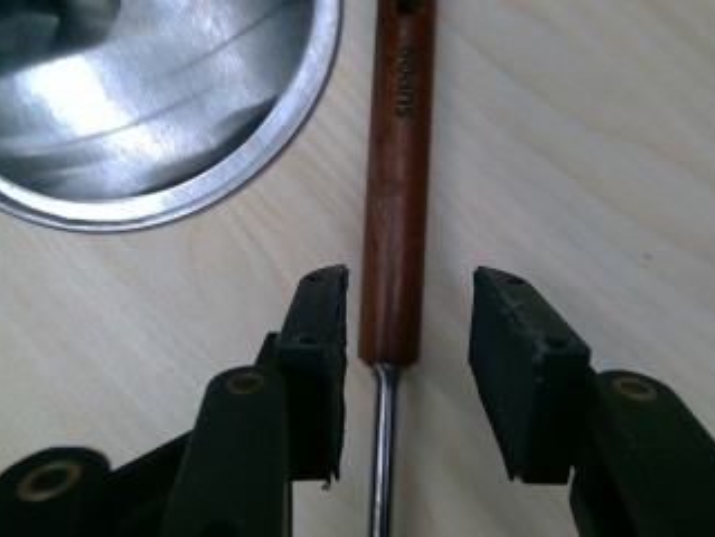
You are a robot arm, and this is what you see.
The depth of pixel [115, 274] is 15.5 centimeters.
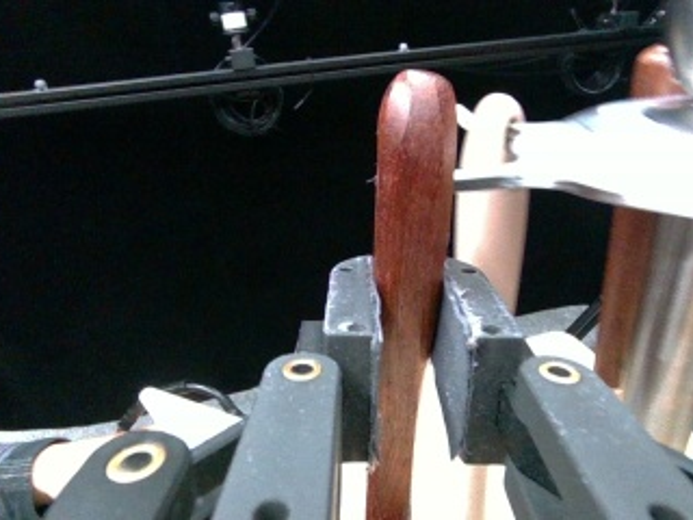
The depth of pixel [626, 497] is 4.7 centimeters.
